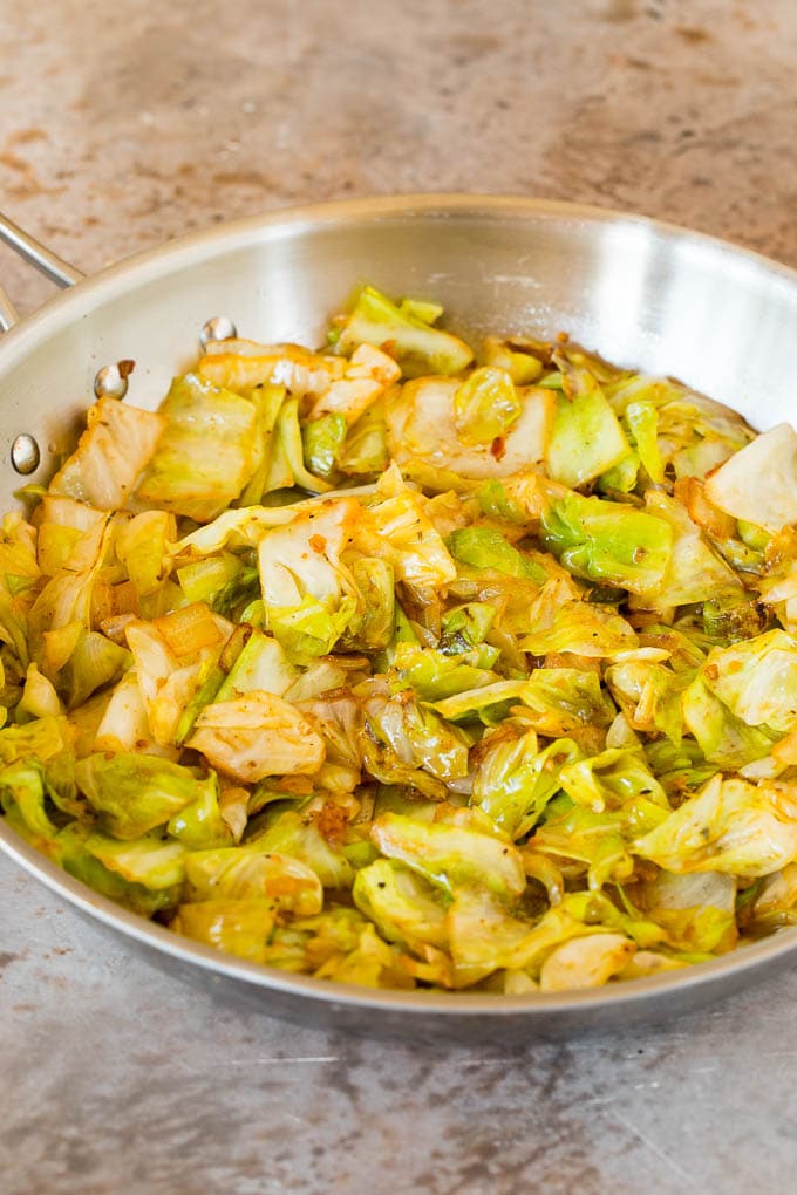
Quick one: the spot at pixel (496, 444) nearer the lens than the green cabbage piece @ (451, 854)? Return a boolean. false
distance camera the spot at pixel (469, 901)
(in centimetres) I'd estimate 58.9 cm.
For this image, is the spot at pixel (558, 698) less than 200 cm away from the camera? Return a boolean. true
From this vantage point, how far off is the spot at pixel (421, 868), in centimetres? Looks like 59.7 cm.
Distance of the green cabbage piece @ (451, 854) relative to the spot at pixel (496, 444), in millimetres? I get 212 mm.
